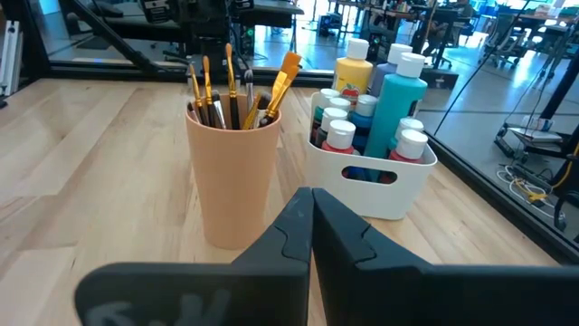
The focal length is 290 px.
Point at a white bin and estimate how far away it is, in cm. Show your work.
Location: (378, 200)
Edges: (306, 171), (423, 184)
Size in pixels = √((423 − 306)² + (184 − 171)²) = 118 px
Physical size ≈ 12.5 cm
Depth = focal length × physical size ÷ size in pixels = 290 × 12.5 ÷ 118 = 30.7 cm
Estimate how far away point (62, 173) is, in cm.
35.4
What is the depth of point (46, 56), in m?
0.60
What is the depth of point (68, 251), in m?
0.26
